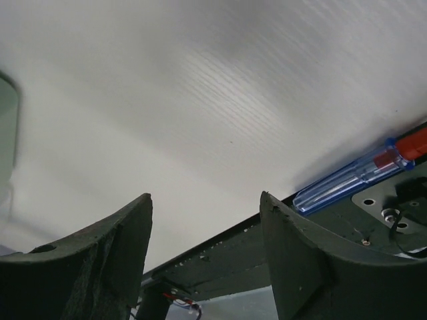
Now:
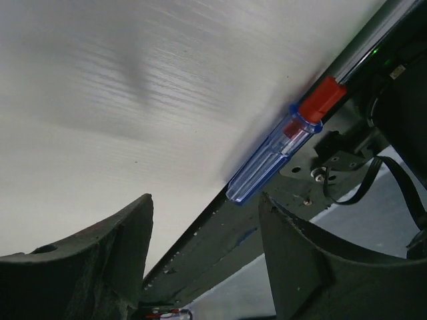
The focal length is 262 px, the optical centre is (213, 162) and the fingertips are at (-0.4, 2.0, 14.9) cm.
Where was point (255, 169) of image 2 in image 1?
[330, 186]
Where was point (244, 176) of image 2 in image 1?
[317, 189]
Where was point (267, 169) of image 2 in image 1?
[342, 189]
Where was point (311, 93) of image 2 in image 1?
[414, 132]
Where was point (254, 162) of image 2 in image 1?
[332, 179]
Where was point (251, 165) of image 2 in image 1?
[328, 181]
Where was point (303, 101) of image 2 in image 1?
[404, 137]
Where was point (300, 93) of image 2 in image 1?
[403, 130]
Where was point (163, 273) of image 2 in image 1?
[199, 257]
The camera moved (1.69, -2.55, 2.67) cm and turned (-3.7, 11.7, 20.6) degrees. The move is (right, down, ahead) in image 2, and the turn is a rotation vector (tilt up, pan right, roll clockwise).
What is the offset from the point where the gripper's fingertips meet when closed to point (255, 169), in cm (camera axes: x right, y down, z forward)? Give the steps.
Same point in image 1: (330, 186)
Lens distortion: small
Corrected for the turn = (330, 186) rotated by (3.7, -11.7, -20.6) degrees = (269, 138)
Parallax in y = 138 - 169 = -31 px
Pixels from centre = 138 - 162 = -24 px
Depth = (focal length * move down - pixels from centre * move ahead) / parallax = (262 * (-2.55) - (-24) * 2.67) / (-31) = (-668.1 - (-64.08)) / (-31) = -604.02 / (-31) = 19.5 cm
Right of the camera = (x - centre x) * depth / focal length = (255 - 213) * 19.5 / 262 = 3.1 cm
Down from the camera = (y - centre y) * depth / focal length = (169 - 162) * 19.5 / 262 = 0.5 cm
From the fingertips = (right, down, depth) - fingertips = (3.1, 0.5, 19.5) - (-0.4, 2.0, 14.9) = (3.5, -1.5, 4.6) cm
Would the fingertips close on that exact spot? no
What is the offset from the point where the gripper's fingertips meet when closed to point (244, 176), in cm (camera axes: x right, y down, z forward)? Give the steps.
Same point in image 1: (317, 189)
Lens distortion: small
Corrected for the turn = (317, 189) rotated by (3.7, -11.7, -20.6) degrees = (260, 144)
Parallax in y = 144 - 176 = -32 px
Pixels from centre = 144 - 162 = -18 px
Depth = (focal length * move down - pixels from centre * move ahead) / parallax = (262 * (-2.55) - (-18) * 2.67) / (-32) = (-668.1 - (-48.06)) / (-32) = -620.04 / (-32) = 19.4 cm
Right of the camera = (x - centre x) * depth / focal length = (244 - 213) * 19.4 / 262 = 2.3 cm
Down from the camera = (y - centre y) * depth / focal length = (176 - 162) * 19.4 / 262 = 1.0 cm
From the fingertips = (right, down, depth) - fingertips = (2.3, 1.0, 19.4) - (-0.4, 2.0, 14.9) = (2.7, -1.0, 4.5) cm
Would the fingertips close on that exact spot? no
